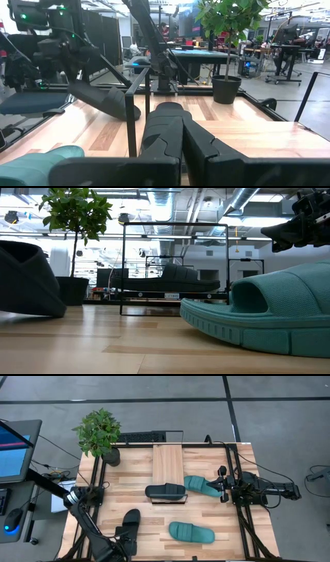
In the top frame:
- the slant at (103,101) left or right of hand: Left
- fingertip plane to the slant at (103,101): 36 centimeters
